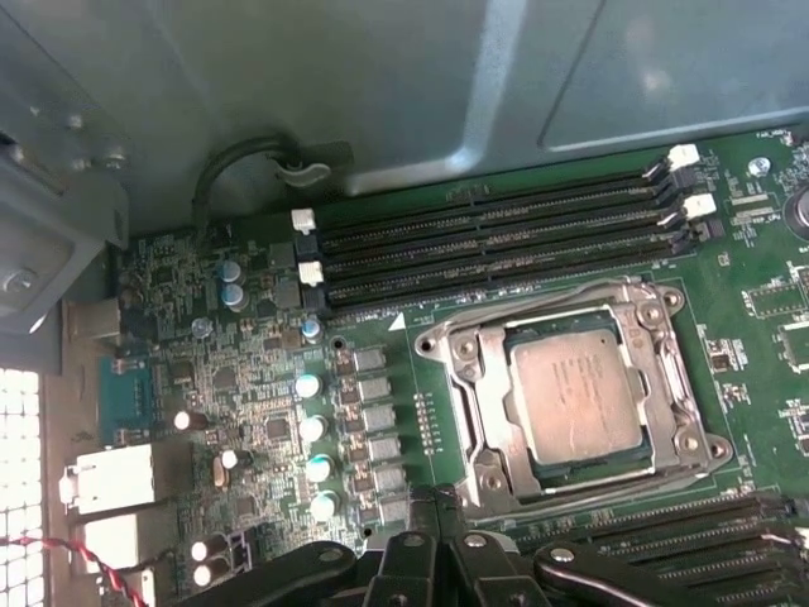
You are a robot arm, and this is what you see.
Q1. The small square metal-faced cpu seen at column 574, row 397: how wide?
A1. Approximately 4.0 cm.

